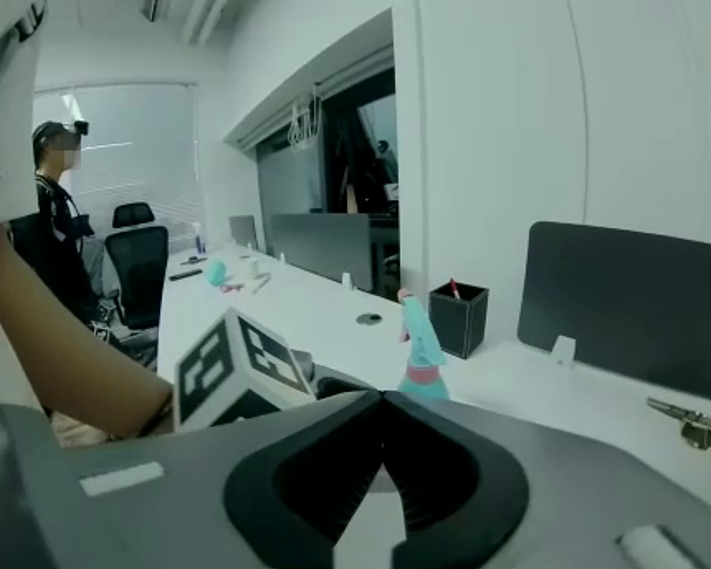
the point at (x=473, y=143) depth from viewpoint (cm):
56.8
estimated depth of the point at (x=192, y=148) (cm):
197.9
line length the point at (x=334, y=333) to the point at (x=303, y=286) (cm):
35.5
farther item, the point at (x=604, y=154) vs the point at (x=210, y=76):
point at (x=210, y=76)
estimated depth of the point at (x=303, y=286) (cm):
88.6
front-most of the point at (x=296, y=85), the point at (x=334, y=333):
point at (x=334, y=333)
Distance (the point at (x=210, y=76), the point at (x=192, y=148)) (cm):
73.3
